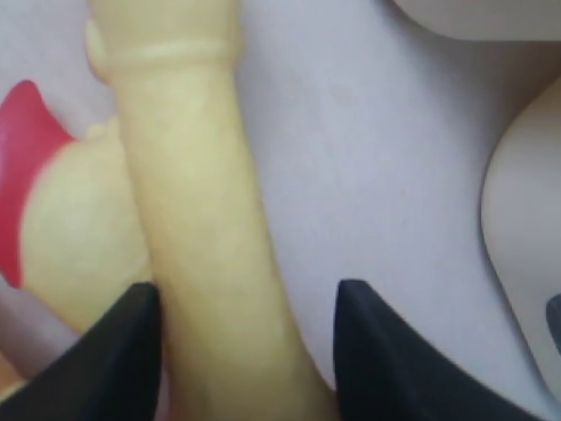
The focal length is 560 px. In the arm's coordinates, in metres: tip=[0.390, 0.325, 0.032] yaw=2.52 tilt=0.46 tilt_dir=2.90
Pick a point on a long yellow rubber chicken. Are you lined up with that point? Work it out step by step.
Long yellow rubber chicken: at (253, 406)
Where the gripper would land: (245, 321)
Gap right in the picture ≈ -0.006 m
Gap up in the picture ≈ -0.008 m
Picture right, in the arm's axes = (cos(yaw), sin(yaw)) = (cos(2.52), sin(2.52)) = (-0.813, 0.582)
Picture up, in the arm's axes = (-sin(yaw), cos(yaw)) = (-0.582, -0.813)
Move = gap right × picture right + gap up × picture up = -0.006 × (-0.813, 0.582) + (-0.008) × (-0.582, -0.813) = (0.010, 0.003) m
Goal = tip + move = (0.390, 0.325) + (0.010, 0.003) = (0.400, 0.328) m
Distance to move = √(0.010² + 0.003²) = 0.010 m
Lined up (within 0.02 m)? 0.010 < 0.02, so yes
